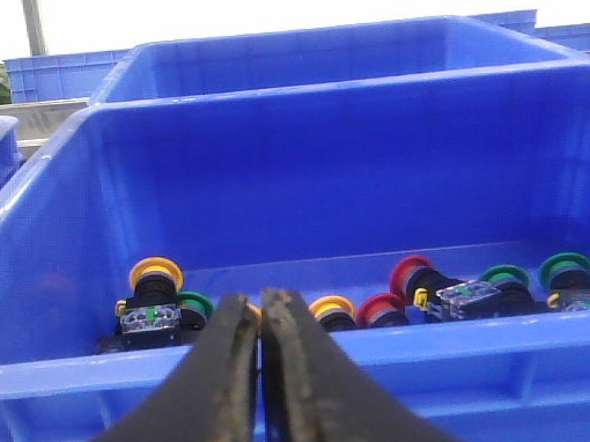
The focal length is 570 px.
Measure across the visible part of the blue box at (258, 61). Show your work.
True size: about 43.4 cm
Edges: (108, 75), (528, 37)
Size in pixels = sqrt((528 - 108)^2 + (75 - 37)^2) = 422 px
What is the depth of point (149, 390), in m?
0.176
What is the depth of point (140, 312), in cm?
37.1
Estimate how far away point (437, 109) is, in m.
0.464
